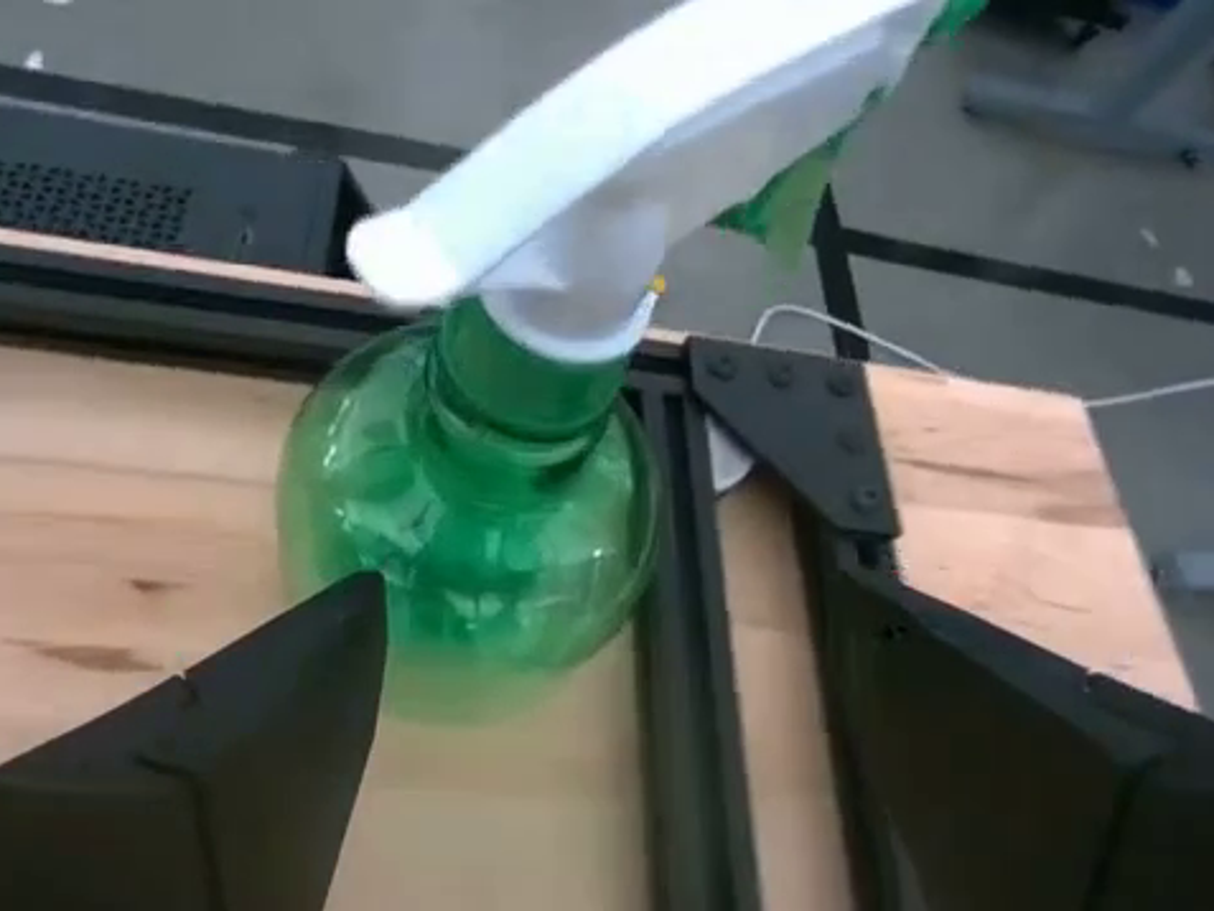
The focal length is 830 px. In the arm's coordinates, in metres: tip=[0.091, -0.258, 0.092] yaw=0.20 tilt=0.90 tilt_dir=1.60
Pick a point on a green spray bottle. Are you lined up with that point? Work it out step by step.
Green spray bottle: at (492, 522)
Where the gripper would land if lowered straight down: (483, 756)
Gap right in the picture ≈ -0.010 m
Gap up in the picture ≈ 0.032 m
Picture right, in the arm's axes = (cos(yaw), sin(yaw)) = (cos(0.20), sin(0.20)) = (0.980, 0.199)
Picture up, in the arm's axes = (-sin(yaw), cos(yaw)) = (-0.199, 0.980)
Move = gap right * picture right + gap up * picture up = -0.010 * (0.980, 0.199) + 0.032 * (-0.199, 0.980) = (-0.016, 0.029) m
New position = tip + move = (0.091, -0.258) + (-0.016, 0.029) = (0.075, -0.229) m
Distance to move = sqrt((-0.016)^2 + 0.029^2) = 0.033 m
Lined up (within 0.02 m)? 0.033 >= 0.02, so no
